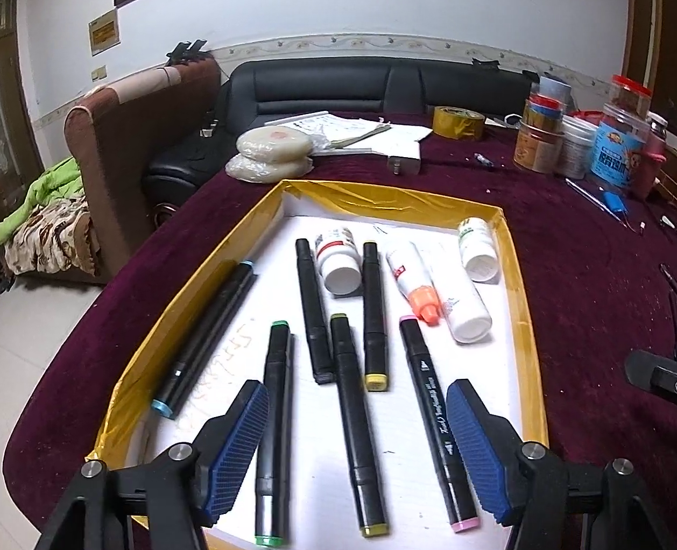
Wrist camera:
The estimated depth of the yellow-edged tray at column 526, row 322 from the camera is 185 mm.
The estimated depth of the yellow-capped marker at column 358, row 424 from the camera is 167 mm.
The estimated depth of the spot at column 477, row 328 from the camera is 212 mm.
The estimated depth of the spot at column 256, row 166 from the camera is 417 mm.
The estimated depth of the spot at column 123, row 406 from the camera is 149 mm.
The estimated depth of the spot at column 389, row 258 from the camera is 270 mm.
